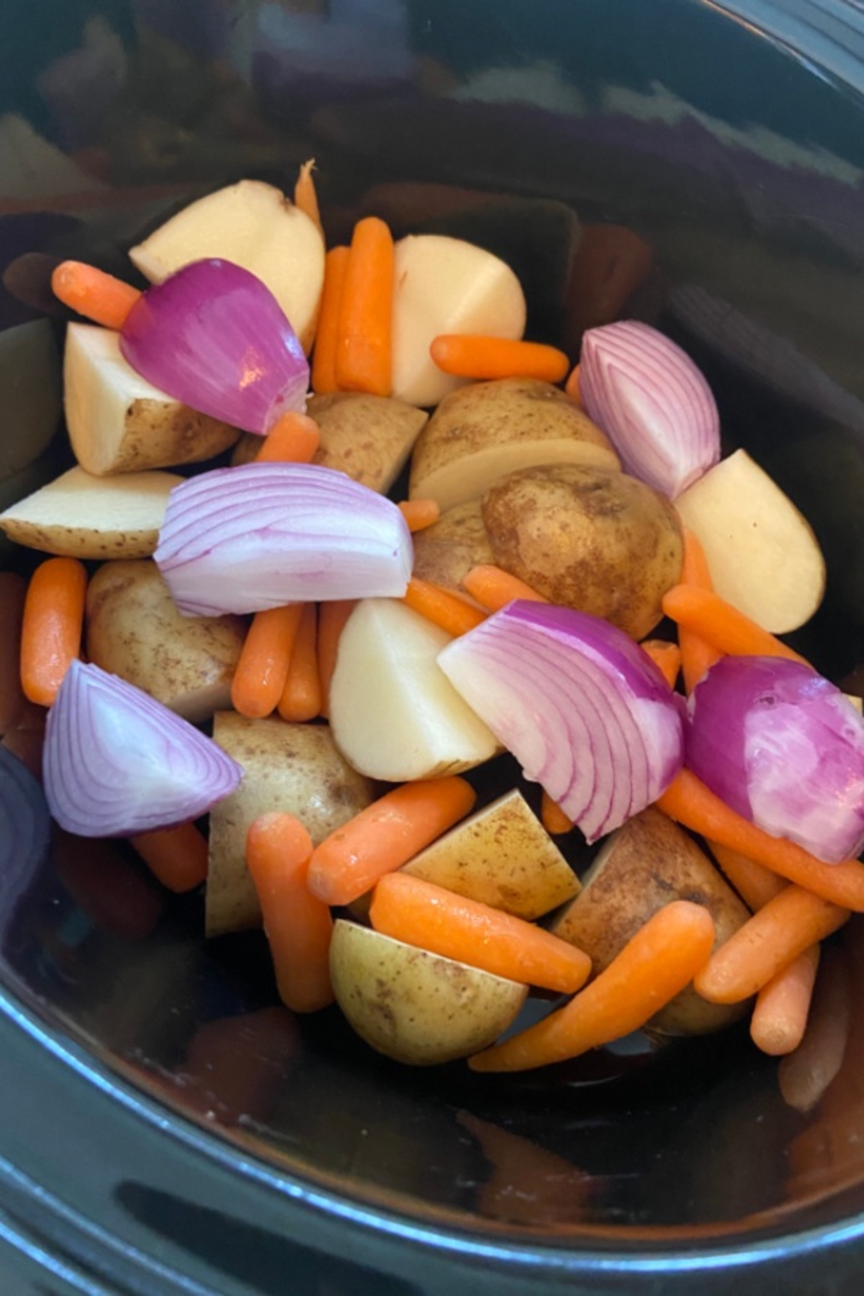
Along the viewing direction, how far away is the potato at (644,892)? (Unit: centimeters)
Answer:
36.9 centimeters
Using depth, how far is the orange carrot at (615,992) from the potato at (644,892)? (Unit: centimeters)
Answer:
2.8 centimeters
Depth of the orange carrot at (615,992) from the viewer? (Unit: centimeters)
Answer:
35.4 centimeters
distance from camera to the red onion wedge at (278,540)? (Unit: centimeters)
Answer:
36.9 centimeters
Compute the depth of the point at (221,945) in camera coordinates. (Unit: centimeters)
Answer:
37.8 centimeters
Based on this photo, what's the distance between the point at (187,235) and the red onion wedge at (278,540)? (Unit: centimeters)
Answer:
10.2 centimeters
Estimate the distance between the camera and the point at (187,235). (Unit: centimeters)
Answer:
41.0 centimeters
